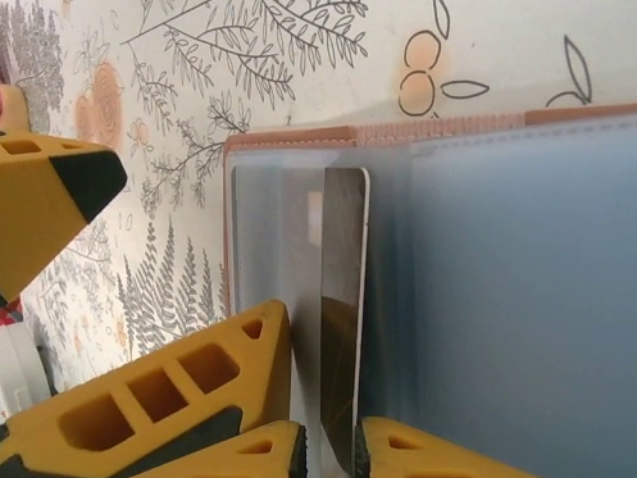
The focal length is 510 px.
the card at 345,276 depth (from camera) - 4.0 inches.
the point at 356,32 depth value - 4.5 inches.
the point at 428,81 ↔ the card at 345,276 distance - 1.7 inches.
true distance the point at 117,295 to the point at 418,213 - 8.9 inches.
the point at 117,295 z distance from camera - 11.1 inches.
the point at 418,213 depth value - 3.9 inches.
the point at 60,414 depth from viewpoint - 3.4 inches.
